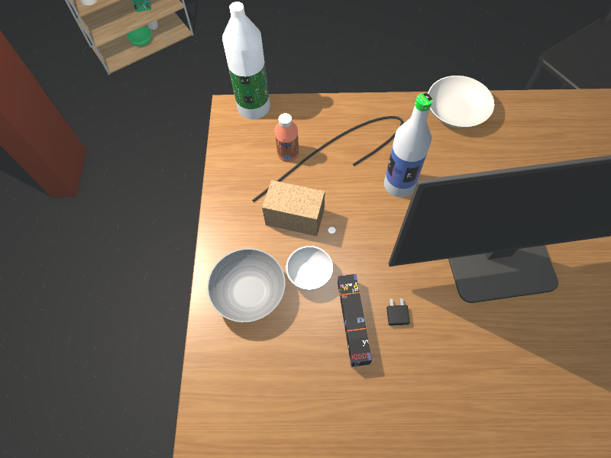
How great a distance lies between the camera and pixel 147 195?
225.4cm

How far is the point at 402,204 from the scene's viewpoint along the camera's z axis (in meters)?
1.14

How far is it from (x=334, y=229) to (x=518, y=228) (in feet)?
1.29

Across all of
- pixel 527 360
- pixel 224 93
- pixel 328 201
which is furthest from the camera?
pixel 224 93

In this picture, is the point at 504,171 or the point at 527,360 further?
the point at 527,360

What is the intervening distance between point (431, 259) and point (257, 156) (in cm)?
50.6

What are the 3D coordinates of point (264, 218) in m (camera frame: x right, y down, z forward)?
(-0.094, -0.024, 1.092)

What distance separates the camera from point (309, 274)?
3.480 feet

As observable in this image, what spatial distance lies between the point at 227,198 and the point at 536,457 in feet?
2.77

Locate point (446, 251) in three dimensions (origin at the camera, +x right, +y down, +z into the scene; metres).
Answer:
(0.282, 0.045, 0.956)

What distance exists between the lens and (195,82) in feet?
8.42

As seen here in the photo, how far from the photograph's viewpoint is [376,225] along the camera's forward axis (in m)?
1.12

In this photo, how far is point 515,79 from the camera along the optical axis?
2.53 m

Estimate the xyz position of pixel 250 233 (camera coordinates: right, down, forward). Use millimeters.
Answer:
(-127, 10, 1114)

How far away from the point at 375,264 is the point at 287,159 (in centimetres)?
34.5

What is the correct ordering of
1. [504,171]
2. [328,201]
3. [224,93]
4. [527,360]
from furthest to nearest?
[224,93] → [328,201] → [527,360] → [504,171]

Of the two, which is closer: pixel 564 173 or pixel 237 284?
pixel 564 173

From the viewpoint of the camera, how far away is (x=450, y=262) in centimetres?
106.3

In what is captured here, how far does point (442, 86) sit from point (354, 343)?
2.413 feet

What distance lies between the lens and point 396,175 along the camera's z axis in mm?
1074

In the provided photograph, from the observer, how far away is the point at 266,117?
126.6 centimetres

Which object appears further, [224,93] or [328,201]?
[224,93]

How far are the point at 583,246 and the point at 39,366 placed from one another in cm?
195.3
